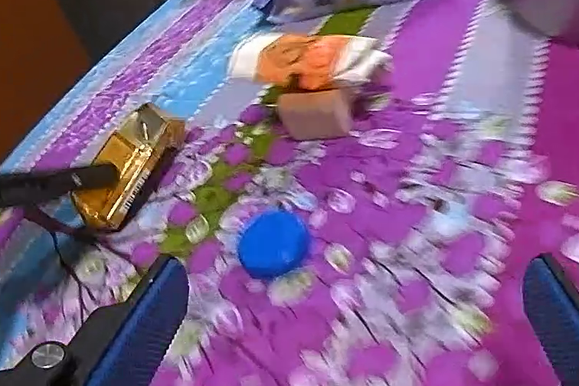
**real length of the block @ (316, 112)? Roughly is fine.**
5 cm

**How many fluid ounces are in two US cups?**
There are 16 US fluid ounces in two US cups.

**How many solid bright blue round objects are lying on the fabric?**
There is one bright blue round object on the fabric.

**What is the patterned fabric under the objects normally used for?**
Covering a bed or other surface

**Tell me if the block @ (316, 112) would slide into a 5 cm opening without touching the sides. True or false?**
true

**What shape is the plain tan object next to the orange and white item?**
It is shaped like a rectangular block.

